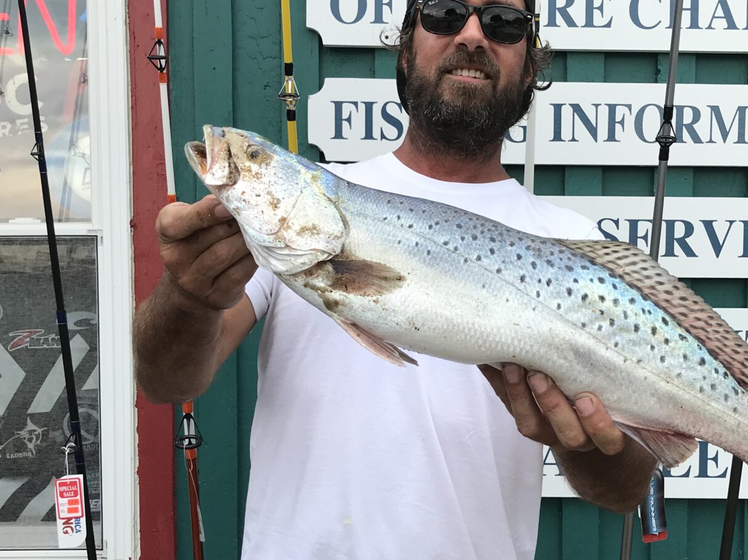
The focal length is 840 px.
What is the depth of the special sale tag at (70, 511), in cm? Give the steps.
Edge pixels: (68, 474), (72, 548)
Physical size ≈ 27.5 cm
Size in pixels = √((72 - 68)² + (548 - 474)²) = 74 px
Distance = focal length × physical size / size in pixels = 840 × 27.5 / 74 = 312.2 cm
